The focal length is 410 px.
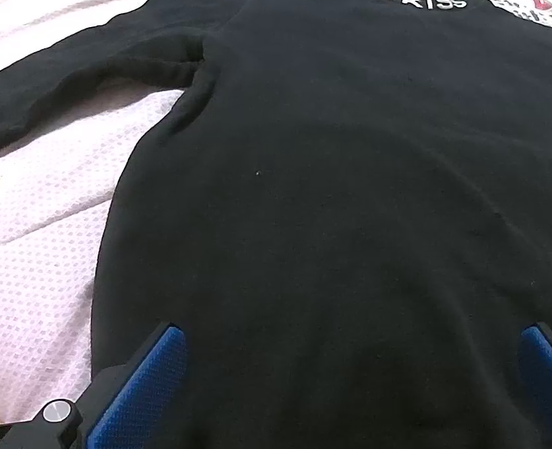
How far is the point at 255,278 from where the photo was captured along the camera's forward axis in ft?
0.549

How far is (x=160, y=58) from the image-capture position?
255 millimetres

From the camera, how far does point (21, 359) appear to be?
0.518 ft

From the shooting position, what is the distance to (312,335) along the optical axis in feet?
0.506

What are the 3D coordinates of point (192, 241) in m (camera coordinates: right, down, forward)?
(-0.037, 0.008, 0.176)

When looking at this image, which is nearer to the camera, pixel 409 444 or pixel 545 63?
pixel 409 444

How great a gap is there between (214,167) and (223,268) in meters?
0.055

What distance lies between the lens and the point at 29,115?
0.228 metres

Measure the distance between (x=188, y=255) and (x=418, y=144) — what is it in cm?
13.9

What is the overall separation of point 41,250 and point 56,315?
0.038 m

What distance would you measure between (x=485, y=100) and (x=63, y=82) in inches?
11.41

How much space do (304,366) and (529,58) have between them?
1.093 feet

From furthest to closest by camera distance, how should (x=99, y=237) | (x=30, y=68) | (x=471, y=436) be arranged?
1. (x=30, y=68)
2. (x=99, y=237)
3. (x=471, y=436)

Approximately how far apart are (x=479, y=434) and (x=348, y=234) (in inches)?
4.02

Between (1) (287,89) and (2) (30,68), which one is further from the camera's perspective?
(2) (30,68)

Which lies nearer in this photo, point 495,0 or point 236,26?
point 236,26

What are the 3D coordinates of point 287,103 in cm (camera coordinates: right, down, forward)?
(0.6, -7.2, 23.6)

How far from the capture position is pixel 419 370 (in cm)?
14.3

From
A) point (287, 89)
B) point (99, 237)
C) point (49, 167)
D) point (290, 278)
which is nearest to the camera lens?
point (290, 278)

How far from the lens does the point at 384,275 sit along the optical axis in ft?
0.541

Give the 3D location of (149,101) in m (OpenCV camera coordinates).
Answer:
(-0.085, -0.079, 0.250)

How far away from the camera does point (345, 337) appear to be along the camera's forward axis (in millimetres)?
153

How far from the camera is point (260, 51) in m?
0.268
